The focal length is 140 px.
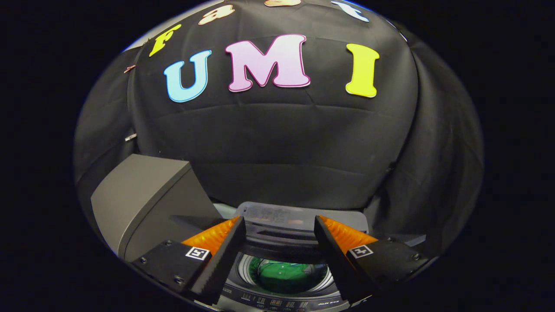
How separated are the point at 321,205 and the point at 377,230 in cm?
59.5

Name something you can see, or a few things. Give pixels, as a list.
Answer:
- control panel (282, 302)
- green garment (284, 275)
- washing machine (243, 277)

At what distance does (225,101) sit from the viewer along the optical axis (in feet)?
1.893

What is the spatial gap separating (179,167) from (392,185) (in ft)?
3.770

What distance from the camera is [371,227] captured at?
0.893m

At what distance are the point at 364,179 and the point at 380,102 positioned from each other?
590mm

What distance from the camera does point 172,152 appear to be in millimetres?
761

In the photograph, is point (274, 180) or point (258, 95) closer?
point (258, 95)

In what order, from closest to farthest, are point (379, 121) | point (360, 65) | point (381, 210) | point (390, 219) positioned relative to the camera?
point (360, 65) < point (379, 121) < point (390, 219) < point (381, 210)

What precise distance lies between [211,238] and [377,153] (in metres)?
0.880

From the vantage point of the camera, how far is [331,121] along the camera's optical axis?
1.997 ft

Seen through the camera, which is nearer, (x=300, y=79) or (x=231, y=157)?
(x=300, y=79)

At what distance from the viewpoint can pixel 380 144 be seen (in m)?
0.653

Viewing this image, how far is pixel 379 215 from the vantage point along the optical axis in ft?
2.772

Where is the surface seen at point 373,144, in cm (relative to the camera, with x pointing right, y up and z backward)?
(52.0, 9.4, -65.7)

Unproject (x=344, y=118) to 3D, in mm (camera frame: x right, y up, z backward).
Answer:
(299, 221, -589)

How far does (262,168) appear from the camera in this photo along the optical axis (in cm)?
80.2

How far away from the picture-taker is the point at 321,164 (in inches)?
29.93
